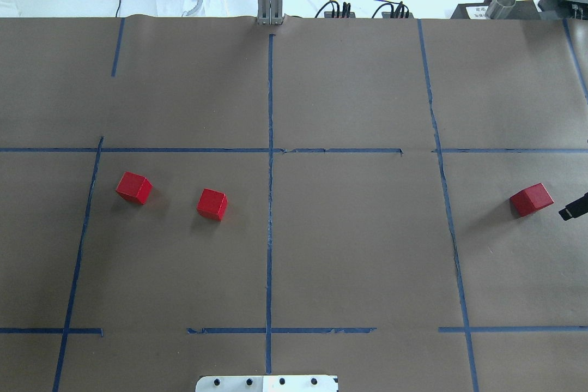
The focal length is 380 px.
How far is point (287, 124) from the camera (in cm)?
92.6
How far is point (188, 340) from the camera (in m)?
0.748
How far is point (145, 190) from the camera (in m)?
0.837
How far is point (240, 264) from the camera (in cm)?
80.3
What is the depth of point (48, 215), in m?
0.835
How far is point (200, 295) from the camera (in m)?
0.780
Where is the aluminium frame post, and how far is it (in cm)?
(270, 12), 99.2 cm
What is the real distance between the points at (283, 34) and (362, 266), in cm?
64.2
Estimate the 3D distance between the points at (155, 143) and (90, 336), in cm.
43.5
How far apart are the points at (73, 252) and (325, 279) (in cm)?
53.6
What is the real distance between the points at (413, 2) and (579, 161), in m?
0.672
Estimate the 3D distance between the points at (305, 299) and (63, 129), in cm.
69.2
